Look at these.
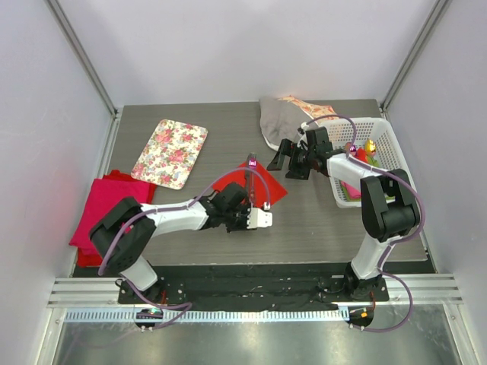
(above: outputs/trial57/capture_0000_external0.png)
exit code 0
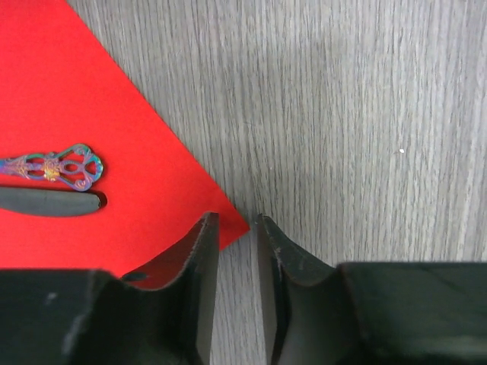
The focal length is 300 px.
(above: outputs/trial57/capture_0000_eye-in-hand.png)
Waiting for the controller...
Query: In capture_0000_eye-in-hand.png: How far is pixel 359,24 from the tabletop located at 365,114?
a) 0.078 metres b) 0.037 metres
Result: b
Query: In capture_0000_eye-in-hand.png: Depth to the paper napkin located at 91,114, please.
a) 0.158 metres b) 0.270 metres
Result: a
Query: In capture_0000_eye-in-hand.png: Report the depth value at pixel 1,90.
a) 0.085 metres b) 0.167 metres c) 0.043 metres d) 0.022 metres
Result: b
